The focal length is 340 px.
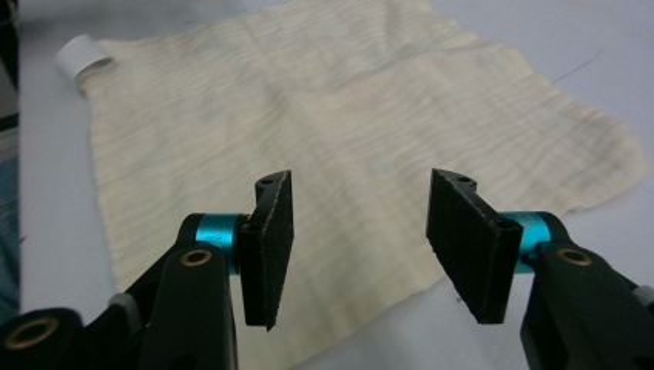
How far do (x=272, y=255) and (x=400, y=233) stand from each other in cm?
9.9

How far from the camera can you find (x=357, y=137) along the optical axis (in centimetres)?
20.5

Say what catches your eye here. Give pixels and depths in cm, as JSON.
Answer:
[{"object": "cloth", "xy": [324, 108], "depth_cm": 22.3}]

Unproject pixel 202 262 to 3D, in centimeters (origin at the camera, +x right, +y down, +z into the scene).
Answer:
(-2.4, 1.5, 6.6)

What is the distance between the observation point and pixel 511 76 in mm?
231

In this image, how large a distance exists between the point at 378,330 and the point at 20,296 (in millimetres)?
170

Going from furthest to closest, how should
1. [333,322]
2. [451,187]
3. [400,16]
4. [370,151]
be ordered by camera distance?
[400,16] > [370,151] > [333,322] > [451,187]

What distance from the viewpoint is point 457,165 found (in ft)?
0.617

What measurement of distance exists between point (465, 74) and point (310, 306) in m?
0.190

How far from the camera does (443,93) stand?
226 millimetres

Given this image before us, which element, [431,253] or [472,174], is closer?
[431,253]

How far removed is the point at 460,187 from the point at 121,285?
0.518 ft

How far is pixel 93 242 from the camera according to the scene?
0.572 ft

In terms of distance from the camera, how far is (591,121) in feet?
0.661

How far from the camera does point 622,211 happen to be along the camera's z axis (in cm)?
16.4

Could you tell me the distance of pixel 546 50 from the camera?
24.7 centimetres

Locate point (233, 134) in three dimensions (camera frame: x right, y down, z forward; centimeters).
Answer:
(-6.0, -3.2, 21.5)

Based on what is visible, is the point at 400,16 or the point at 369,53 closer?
the point at 369,53
